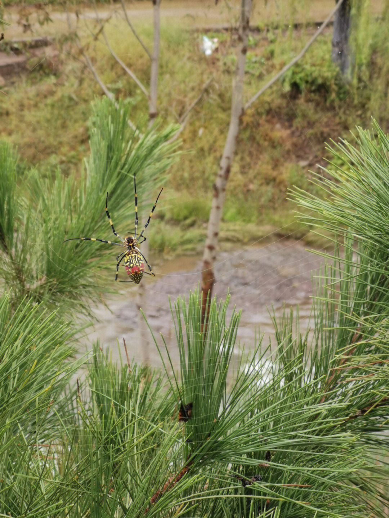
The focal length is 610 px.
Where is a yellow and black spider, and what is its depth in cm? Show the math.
Location: (130, 246)
Endpoints: (134, 174), (135, 283)
Span in the image = √((135 - 134)² + (283 - 174)²) = 109 px
True span ≈ 7.0 cm
Distance = focal length × true span / span in the image = 610 × 7.0 / 109 = 39.2 cm
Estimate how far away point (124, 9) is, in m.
0.46
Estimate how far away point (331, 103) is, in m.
0.48
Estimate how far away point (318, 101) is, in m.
0.48
